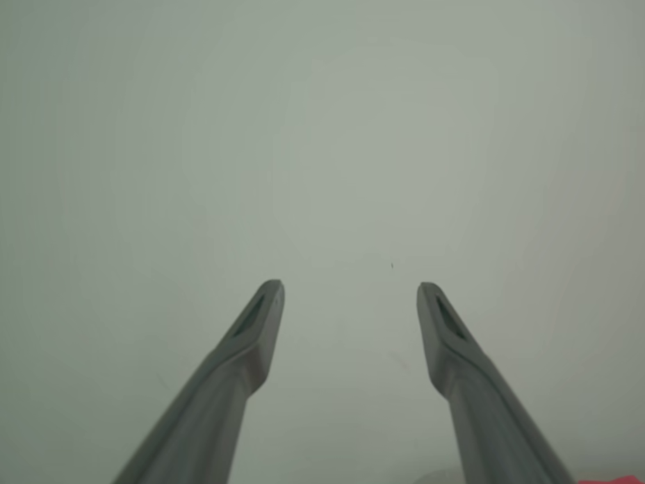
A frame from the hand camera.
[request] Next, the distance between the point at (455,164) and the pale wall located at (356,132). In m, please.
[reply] approx. 0.167 m
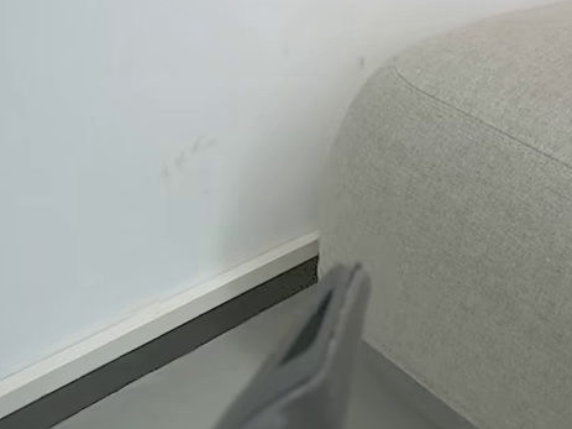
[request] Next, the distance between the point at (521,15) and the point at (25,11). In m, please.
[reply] approx. 0.356 m
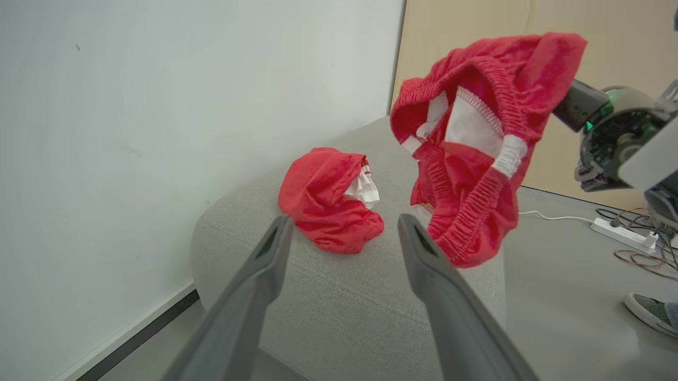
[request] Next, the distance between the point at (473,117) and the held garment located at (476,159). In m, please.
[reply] approx. 0.028 m
